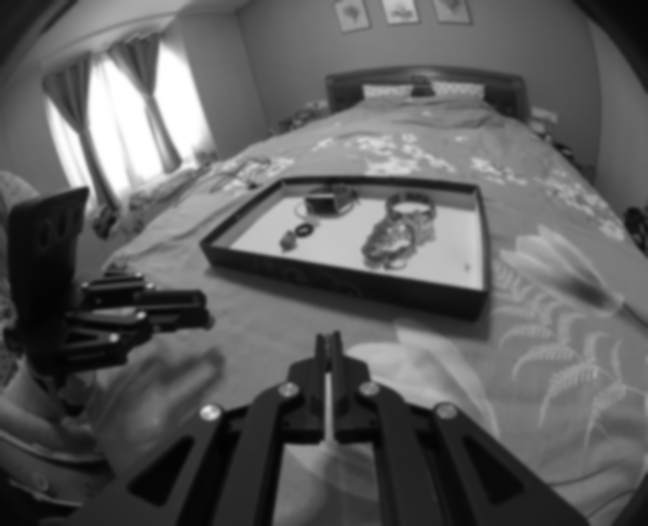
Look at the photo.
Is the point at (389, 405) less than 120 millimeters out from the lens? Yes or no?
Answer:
Yes
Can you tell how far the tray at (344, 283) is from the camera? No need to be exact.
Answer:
196 millimeters
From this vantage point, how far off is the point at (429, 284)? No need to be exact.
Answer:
157 millimeters
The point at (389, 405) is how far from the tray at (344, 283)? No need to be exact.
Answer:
133 millimeters
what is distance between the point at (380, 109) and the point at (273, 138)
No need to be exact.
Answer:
849 millimeters
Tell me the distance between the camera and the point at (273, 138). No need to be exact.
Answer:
1303 millimeters
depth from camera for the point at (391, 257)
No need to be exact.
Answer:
226 millimeters
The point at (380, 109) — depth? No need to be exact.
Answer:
1494 millimeters
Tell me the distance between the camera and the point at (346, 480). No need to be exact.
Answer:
104 millimeters
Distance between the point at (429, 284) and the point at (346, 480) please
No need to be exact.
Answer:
133 millimeters
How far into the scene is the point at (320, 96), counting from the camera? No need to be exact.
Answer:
2060 millimeters
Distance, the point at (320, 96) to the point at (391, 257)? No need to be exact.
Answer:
2624 millimeters
